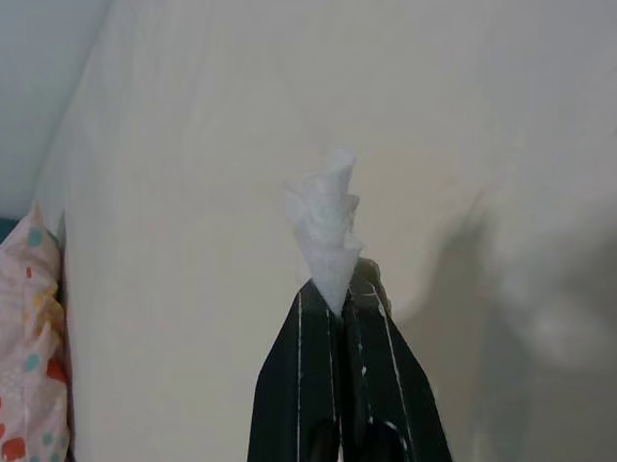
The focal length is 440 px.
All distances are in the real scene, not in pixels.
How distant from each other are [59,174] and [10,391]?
19.19 inches

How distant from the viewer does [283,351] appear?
75 mm

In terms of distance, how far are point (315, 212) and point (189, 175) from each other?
0.37 metres

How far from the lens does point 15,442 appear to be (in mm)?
575

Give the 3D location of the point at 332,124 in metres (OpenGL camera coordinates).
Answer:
(0.015, 0.067, -0.275)

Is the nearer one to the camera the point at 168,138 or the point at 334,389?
the point at 334,389

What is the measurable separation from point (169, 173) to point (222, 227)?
5.81 inches

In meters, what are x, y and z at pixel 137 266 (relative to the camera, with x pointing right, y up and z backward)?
(-0.205, -0.043, -0.519)

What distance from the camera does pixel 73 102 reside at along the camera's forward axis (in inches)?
36.07

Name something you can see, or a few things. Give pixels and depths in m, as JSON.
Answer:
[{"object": "pillow", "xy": [6, 360], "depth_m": 0.639}]

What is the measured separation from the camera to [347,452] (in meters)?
0.07

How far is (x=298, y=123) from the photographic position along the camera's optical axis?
30.4cm

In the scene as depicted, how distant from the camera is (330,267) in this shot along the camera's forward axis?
0.09 meters

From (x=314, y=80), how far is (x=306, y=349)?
0.25 m

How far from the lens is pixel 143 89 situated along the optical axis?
1.968 feet

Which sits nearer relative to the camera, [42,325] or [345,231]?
[345,231]

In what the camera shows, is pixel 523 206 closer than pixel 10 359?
Yes

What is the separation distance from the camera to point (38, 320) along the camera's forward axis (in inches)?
26.86
